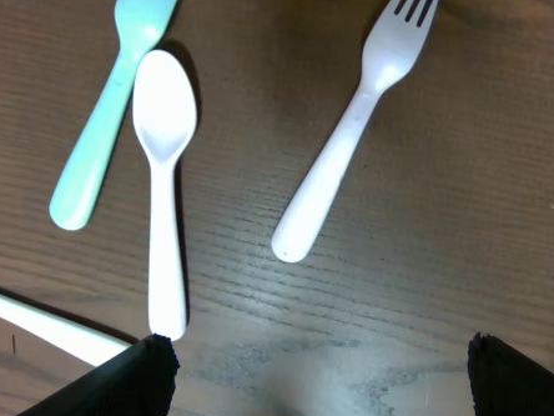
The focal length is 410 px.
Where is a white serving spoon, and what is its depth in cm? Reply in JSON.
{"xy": [166, 114], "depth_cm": 20.5}
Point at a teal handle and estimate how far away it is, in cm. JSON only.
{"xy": [77, 189], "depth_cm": 21.7}
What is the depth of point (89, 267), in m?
0.235
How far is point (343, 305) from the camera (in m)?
0.237
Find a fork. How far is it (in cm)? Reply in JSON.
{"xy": [396, 39], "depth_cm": 19.3}
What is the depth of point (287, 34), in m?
0.204
